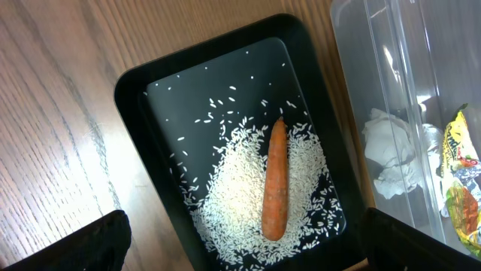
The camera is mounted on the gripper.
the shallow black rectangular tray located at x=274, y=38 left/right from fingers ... right by 3 cm
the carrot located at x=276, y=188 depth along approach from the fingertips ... 13 cm
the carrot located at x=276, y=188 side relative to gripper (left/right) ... right
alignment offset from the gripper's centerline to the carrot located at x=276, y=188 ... right by 4 cm and down by 9 cm
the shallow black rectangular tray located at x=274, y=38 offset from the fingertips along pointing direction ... 21 cm
